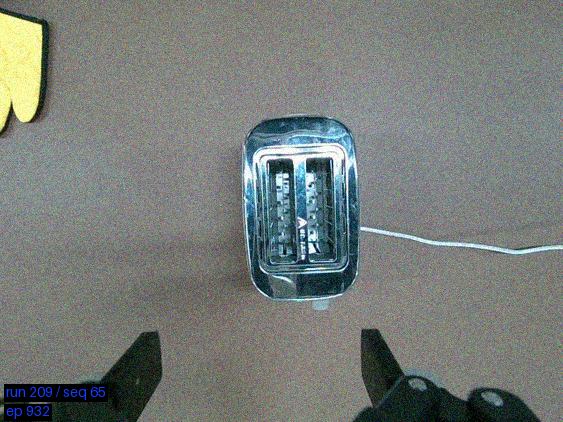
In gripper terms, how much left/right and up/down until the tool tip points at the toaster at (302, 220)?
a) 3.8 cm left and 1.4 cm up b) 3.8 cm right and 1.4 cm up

b

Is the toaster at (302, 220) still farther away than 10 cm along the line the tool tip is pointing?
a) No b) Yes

b

